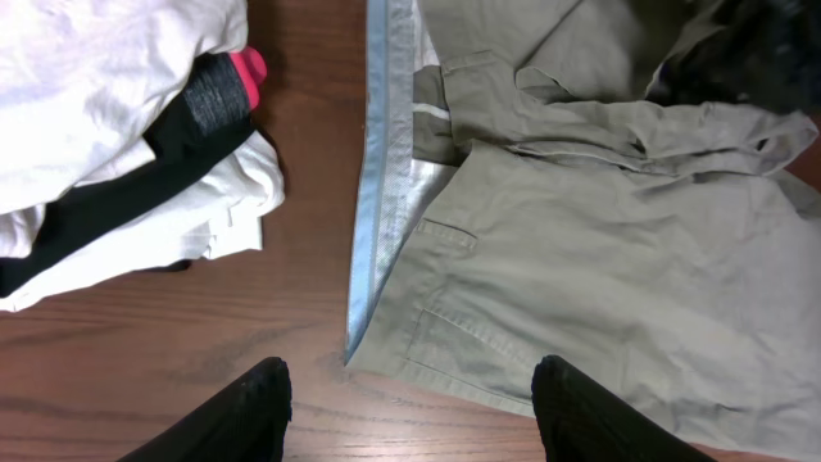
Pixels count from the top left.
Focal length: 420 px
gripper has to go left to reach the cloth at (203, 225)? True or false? True.
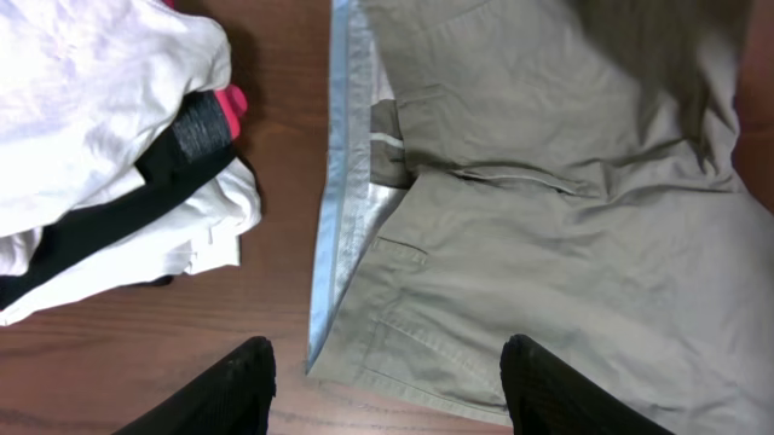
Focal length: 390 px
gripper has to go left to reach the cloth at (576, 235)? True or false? False.
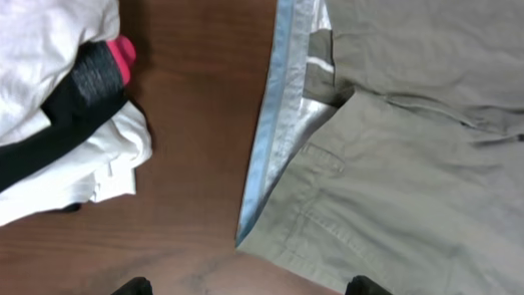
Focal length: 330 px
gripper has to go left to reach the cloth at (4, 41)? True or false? True.
